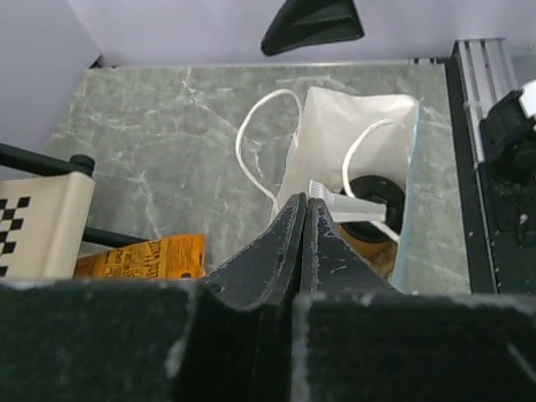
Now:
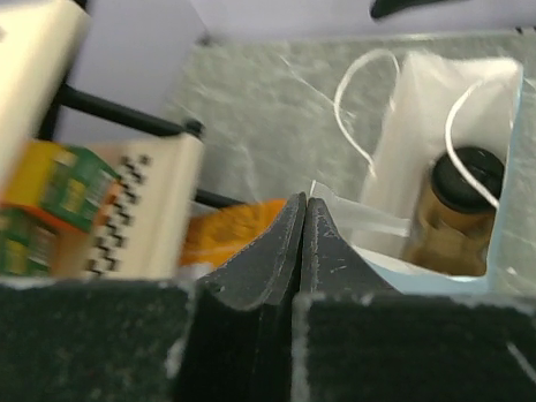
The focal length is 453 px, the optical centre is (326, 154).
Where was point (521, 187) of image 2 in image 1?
[421, 211]
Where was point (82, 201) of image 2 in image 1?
out of view
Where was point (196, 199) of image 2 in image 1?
[87, 240]
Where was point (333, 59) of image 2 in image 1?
[238, 86]
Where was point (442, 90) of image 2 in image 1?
[344, 123]
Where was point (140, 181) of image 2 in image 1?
[18, 226]
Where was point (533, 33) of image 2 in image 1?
[427, 64]
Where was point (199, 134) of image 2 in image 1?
[90, 170]
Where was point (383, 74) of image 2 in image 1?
[288, 102]
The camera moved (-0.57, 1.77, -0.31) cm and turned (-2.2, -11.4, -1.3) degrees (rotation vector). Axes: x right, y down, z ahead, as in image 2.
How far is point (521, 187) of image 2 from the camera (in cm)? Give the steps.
Same point in image 1: (421, 211)
Lens distortion: small
With the camera's turn undone = (421, 211) rotated by (2.2, 11.4, 1.3) degrees = (519, 200)
Shift in y = 200 - 187 = 13 px
Pixels from centre = 200 - 154 = 46 px
Depth = (focal length * move down - pixels from centre * move ahead) / shift = (453 * 1.77 - 46 * (-0.31)) / 13 = (801.81 - (-14.26)) / 13 = 816.07 / 13 = 62.8 cm
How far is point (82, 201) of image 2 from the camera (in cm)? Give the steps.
Same point in image 1: out of view, so can't triangulate
Depth by eye ~ 45.5 cm
